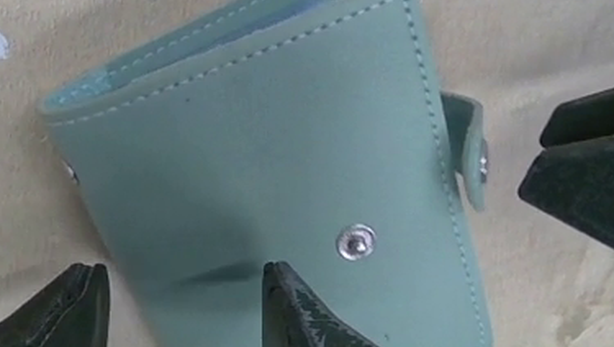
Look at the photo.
Query: please estimate depth for the surface at 239,305
Result: Roughly 16.2 cm.
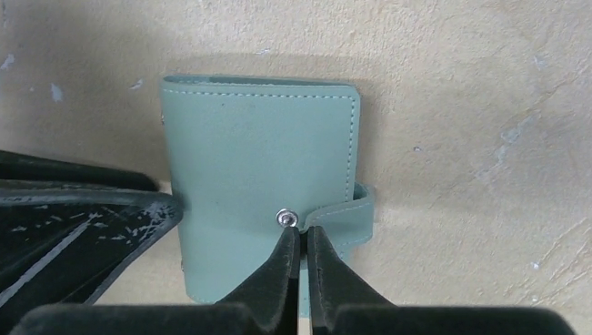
Query: please estimate depth for the surface at 45,74
Result: Roughly 16.9 cm.
